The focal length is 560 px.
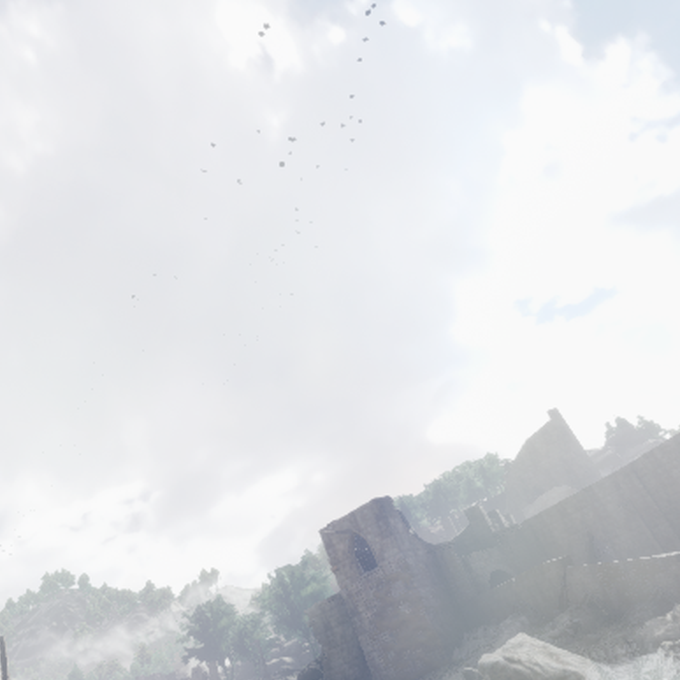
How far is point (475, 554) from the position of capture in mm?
42551

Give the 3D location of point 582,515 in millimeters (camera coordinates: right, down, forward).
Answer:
(16491, 12636, 41416)

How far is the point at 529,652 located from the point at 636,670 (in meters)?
4.47

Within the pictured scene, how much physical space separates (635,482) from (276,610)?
168ft

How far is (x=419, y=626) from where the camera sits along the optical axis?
36490 millimetres

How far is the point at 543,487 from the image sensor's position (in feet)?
251

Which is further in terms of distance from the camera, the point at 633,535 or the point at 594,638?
the point at 633,535

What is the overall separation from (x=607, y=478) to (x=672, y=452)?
15.1 ft

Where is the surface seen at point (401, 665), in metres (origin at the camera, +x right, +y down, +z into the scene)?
(3.78, 21.63, 36.51)

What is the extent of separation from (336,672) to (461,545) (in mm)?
14251

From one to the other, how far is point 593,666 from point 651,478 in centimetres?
1736

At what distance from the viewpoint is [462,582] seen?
39769 millimetres

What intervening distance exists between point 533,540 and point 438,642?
41.8 ft

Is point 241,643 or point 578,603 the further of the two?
point 241,643

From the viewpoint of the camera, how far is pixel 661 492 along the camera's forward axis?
37261 millimetres

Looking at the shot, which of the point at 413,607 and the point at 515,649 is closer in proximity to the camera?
the point at 515,649

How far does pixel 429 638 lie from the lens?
35.9m

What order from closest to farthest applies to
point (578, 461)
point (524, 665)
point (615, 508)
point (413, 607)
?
point (524, 665) < point (413, 607) < point (615, 508) < point (578, 461)

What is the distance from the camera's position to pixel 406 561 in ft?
125

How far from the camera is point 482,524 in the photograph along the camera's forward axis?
46.7 m

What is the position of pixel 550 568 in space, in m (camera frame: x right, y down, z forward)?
(11.31, 12.88, 32.25)

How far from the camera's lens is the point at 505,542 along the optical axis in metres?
45.1

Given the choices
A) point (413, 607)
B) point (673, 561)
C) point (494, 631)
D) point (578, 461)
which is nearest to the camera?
point (673, 561)
